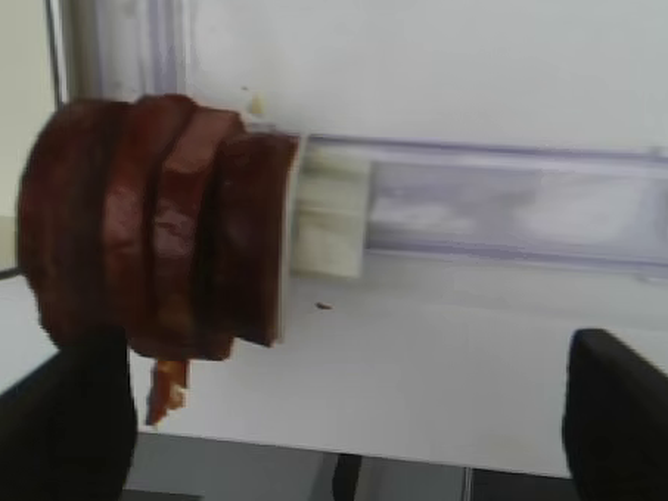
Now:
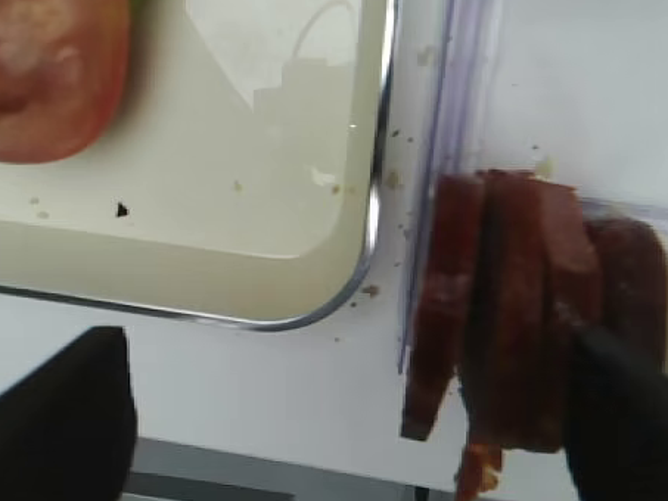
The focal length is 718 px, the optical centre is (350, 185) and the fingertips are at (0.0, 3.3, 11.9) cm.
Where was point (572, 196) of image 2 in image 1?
[229, 118]
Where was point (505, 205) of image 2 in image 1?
[126, 119]
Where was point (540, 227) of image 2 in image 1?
[155, 137]
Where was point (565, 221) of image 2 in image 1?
[199, 136]
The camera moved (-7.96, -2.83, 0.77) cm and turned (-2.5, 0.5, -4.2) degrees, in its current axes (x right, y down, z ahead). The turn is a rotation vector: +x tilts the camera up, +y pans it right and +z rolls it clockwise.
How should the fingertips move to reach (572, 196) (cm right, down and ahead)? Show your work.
Same point in image 1: (229, 118)
Lens distortion: small
Without the rotation = (229, 118) rotated by (2.5, -0.5, 4.2) degrees = (228, 77)
Parallax in x = 228 - 572 = -344 px
Pixels from centre = 228 - 350 = -122 px
Depth = (focal length × move right - pixels from centre × move ahead) / parallax = (718 × (-7.96) - (-122) × 0.77) / (-344) = (-5715.28 - (-93.94)) / (-344) = -5621.34 / (-344) = 16.3 cm
Right of the camera = (x - centre x) × depth / focal length = (572 - 350) × 16.3 / 718 = 5.0 cm
Down from the camera = (y - centre y) × depth / focal length = (196 - 185) × 16.3 / 718 = 0.2 cm
From the fingertips = (right, down, depth) - fingertips = (5.0, 0.2, 16.3) - (0.0, 3.3, 11.9) = (5.0, -3.1, 4.4) cm
If I closed now, would that point be between the fingertips? no
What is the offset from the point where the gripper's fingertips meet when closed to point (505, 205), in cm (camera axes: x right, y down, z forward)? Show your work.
Same point in image 1: (126, 119)
Lens distortion: small
Without the rotation = (126, 119) rotated by (2.5, -0.5, 4.2) degrees = (124, 70)
Parallax in x = 124 - 505 = -381 px
Pixels from centre = 124 - 350 = -226 px
Depth = (focal length × move right - pixels from centre × move ahead) / parallax = (718 × (-7.96) - (-226) × 0.77) / (-381) = (-5715.28 - (-174.02)) / (-381) = -5541.26 / (-381) = 14.5 cm
Right of the camera = (x - centre x) × depth / focal length = (505 - 350) × 14.5 / 718 = 3.1 cm
Down from the camera = (y - centre y) × depth / focal length = (205 - 185) × 14.5 / 718 = 0.4 cm
From the fingertips = (right, down, depth) - fingertips = (3.1, 0.4, 14.5) - (0.0, 3.3, 11.9) = (3.1, -2.9, 2.6) cm
If I closed now, would that point be between the fingertips? no
